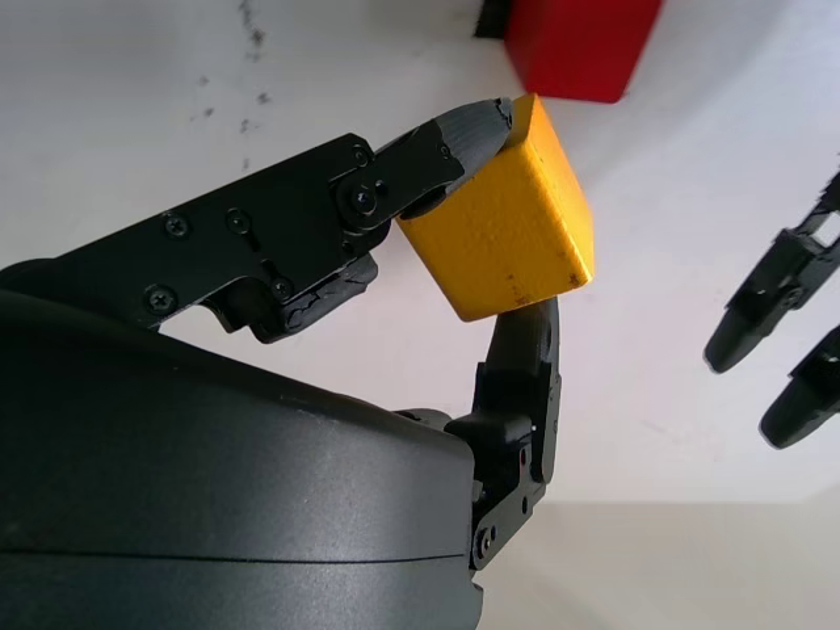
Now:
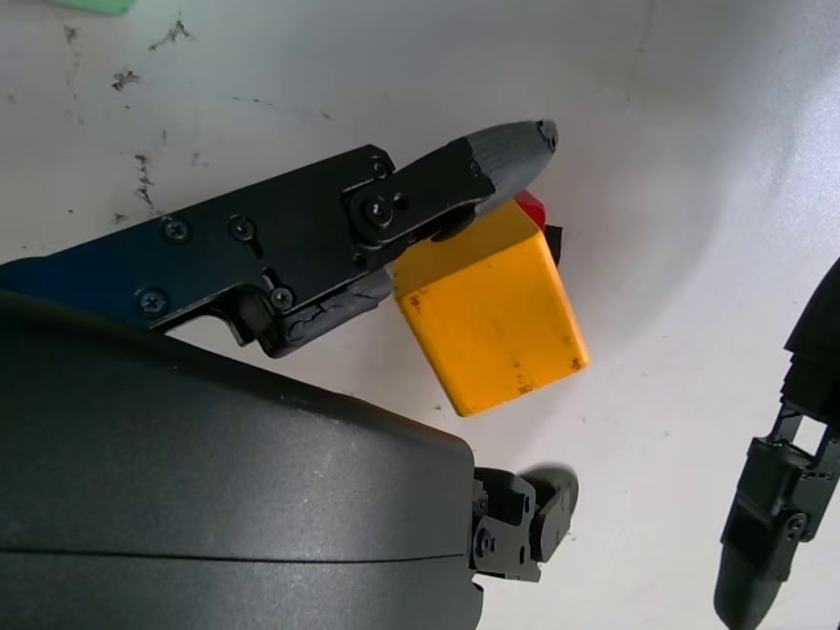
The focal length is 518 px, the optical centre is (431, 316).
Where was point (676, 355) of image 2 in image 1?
[720, 143]
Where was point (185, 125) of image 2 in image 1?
out of view
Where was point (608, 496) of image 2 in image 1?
[629, 265]
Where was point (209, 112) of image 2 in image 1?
out of view
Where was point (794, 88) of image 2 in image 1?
out of view
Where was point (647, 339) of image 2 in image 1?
[700, 127]
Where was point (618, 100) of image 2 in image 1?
out of view
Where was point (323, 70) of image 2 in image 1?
out of view
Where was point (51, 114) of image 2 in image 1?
out of view
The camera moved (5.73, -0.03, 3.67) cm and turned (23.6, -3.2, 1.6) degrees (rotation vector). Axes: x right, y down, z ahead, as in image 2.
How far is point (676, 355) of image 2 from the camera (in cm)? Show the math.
Same point in image 1: (720, 143)
Lens distortion: small
With the camera's turn undone = (720, 143) rotated by (-23.6, 3.2, -1.6) degrees = (741, 352)
Shift in x = 741 − 676 = 65 px
Pixels from centre = 741 − 431 = 310 px
Depth = (focal length × move right − pixels from centre × move ahead) ÷ shift = (518 × 5.73 − 310 × 3.67) ÷ 65 = (2968.14 − 1137.7) ÷ 65 = 1830.44 ÷ 65 = 28.2 cm
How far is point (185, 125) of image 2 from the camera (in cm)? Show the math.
Same point in image 1: out of view, so can't triangulate
Depth by eye ≈ 21.5 cm
